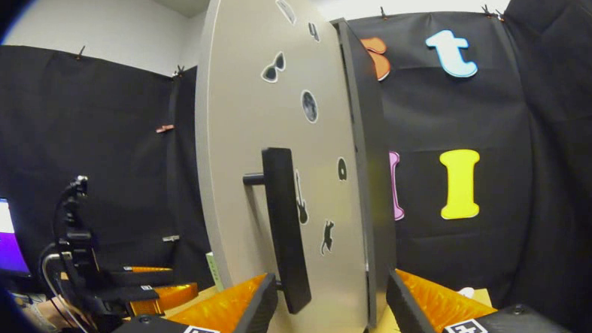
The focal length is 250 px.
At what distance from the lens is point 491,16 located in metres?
0.68

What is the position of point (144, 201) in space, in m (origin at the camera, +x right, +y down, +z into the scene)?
(-0.910, 0.227, 1.217)

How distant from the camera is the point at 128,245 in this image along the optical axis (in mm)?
1065

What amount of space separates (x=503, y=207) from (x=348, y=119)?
0.90 meters

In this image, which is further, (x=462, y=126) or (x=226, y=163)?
(x=462, y=126)

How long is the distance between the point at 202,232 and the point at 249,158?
1.27m

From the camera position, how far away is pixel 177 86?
4.608 ft

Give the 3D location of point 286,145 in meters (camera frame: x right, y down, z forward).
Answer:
(-0.009, -0.023, 0.233)

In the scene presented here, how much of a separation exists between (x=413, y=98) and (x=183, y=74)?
1408 millimetres

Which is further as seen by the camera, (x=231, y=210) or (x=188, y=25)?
(x=188, y=25)

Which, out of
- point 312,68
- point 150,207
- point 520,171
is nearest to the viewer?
point 312,68

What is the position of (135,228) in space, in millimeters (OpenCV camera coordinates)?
(-942, 401, 1133)

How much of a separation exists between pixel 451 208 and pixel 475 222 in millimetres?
147

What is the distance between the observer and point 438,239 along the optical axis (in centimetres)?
87.9

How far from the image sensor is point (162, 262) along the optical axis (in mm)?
1204

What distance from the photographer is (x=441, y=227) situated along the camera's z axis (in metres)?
0.87

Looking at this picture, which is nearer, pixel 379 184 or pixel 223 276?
pixel 223 276

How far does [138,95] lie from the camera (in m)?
1.25

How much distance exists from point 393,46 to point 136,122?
1491 millimetres

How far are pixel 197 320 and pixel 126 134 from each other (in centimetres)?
149.4

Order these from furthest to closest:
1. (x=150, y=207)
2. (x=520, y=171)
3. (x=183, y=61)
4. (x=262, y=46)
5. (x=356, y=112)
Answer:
(x=183, y=61), (x=150, y=207), (x=520, y=171), (x=356, y=112), (x=262, y=46)

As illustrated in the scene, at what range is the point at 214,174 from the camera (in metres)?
0.14

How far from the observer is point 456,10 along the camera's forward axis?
0.79 metres
